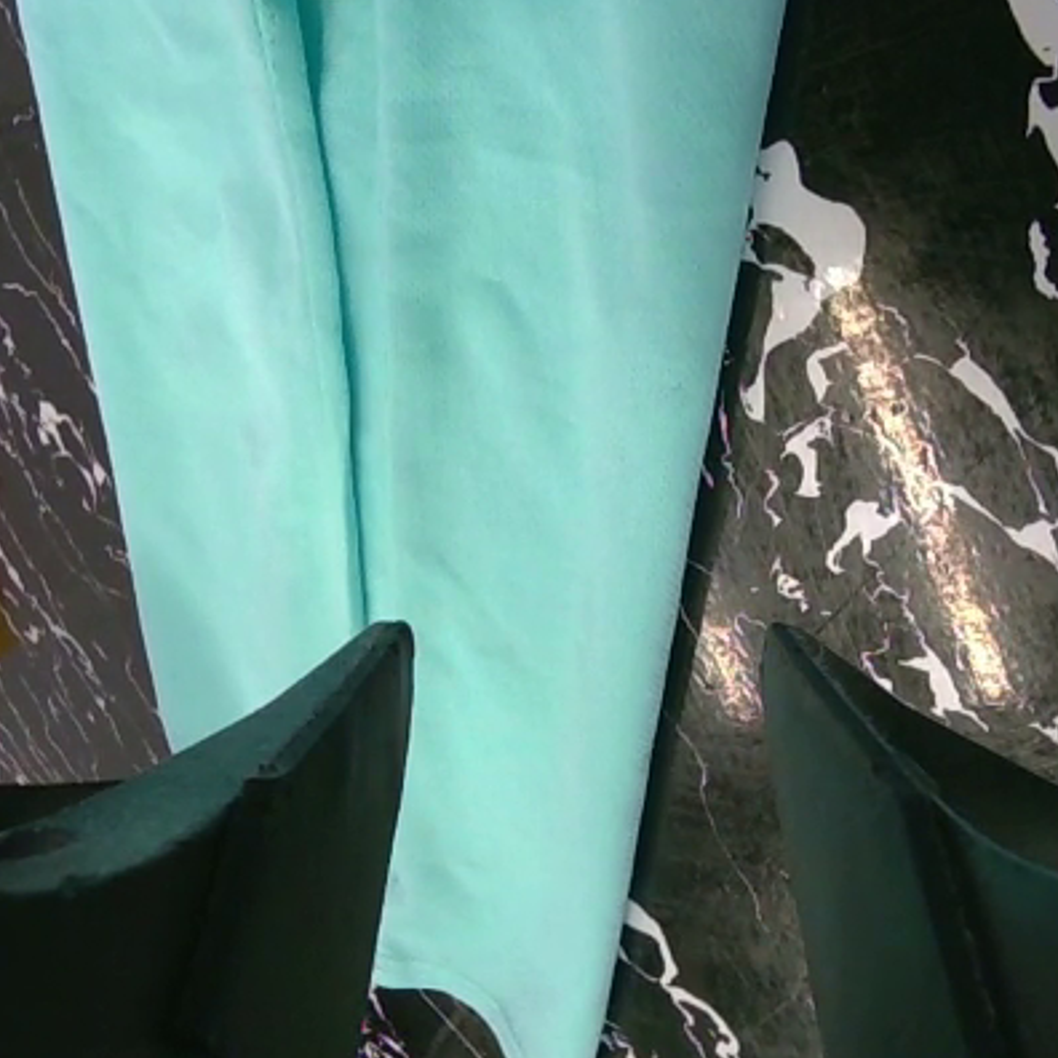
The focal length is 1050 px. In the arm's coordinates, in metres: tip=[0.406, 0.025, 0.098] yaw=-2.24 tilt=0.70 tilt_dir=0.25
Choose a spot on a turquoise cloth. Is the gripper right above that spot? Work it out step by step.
Turquoise cloth: at (404, 188)
Where the gripper would land: (827, 439)
Error right in the picture ≈ -0.107 m
Error up in the picture ≈ 0.042 m
Picture right, in the arm's axes = (cos(yaw), sin(yaw)) = (cos(-2.24), sin(-2.24)) = (-0.620, -0.784)
Picture up, in the arm's axes = (-sin(yaw), cos(yaw)) = (0.784, -0.620)
Move = error right × picture right + error up × picture up = -0.107 × (-0.620, -0.784) + 0.042 × (0.784, -0.620) = (0.099, 0.058) m
Target = tip + move = (0.406, 0.025) + (0.099, 0.058) = (0.505, 0.083) m
Distance to move = √(0.099² + 0.058²) = 0.115 m
Lined up (within 0.02 m)? 0.115 ≥ 0.02, so no
